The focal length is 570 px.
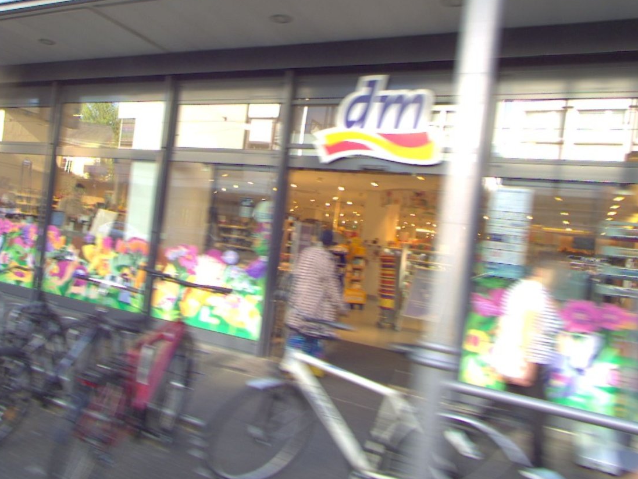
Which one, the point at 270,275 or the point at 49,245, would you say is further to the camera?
the point at 49,245

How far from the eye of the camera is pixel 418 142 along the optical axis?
19.2 ft

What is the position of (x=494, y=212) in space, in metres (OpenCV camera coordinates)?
(1.61, -0.25, 5.66)

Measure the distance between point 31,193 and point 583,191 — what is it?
1664 cm

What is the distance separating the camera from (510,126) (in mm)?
6327

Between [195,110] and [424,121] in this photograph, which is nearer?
[424,121]

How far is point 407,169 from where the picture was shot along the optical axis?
5966mm

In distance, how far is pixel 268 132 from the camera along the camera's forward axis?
884 cm

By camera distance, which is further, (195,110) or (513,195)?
(195,110)

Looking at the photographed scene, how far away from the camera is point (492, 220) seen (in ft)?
18.6

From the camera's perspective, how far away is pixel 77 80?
781 cm

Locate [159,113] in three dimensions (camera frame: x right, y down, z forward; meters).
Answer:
(-2.10, -1.61, 7.36)

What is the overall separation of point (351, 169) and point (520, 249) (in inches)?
70.8

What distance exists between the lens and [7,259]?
830cm

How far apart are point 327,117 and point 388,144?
178 cm

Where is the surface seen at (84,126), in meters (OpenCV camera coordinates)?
(-4.07, -1.89, 9.53)

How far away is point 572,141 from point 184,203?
16.3ft

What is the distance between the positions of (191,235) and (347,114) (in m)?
2.93

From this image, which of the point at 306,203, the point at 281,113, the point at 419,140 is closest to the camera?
the point at 419,140

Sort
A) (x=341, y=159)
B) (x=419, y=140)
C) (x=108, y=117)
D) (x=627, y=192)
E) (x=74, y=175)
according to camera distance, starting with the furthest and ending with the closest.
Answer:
1. (x=74, y=175)
2. (x=108, y=117)
3. (x=341, y=159)
4. (x=419, y=140)
5. (x=627, y=192)

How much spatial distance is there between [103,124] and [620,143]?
7.63m

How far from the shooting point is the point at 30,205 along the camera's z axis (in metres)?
17.4

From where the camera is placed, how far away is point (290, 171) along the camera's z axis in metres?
6.50
